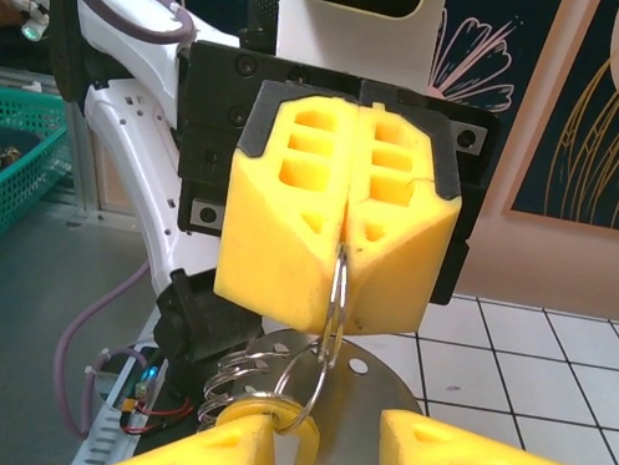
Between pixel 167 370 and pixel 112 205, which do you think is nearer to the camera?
pixel 167 370

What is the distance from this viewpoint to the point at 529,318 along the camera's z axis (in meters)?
0.686

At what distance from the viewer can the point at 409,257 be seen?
9.7 cm

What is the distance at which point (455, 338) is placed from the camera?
0.627m

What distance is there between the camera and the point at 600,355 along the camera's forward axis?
0.637 m

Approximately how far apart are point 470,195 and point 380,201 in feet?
0.209

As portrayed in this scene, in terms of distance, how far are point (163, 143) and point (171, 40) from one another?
0.122 m

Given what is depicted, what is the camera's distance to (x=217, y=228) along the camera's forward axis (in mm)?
177

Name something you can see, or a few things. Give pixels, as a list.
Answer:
- keys (252, 407)
- keyring (340, 287)
- round silvery metal disc (371, 392)

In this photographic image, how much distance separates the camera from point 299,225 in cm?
9.2

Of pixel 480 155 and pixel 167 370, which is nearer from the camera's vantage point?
pixel 480 155

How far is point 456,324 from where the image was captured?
0.649 meters

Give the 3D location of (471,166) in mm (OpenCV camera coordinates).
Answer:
(54, -22, 164)

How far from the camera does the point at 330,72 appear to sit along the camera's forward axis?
0.483 feet

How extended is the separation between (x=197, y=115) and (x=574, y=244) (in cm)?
72.7

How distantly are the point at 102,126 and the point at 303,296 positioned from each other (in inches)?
16.04

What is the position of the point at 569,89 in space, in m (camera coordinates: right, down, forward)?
(0.332, -0.182, 0.628)

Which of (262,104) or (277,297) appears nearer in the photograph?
(277,297)
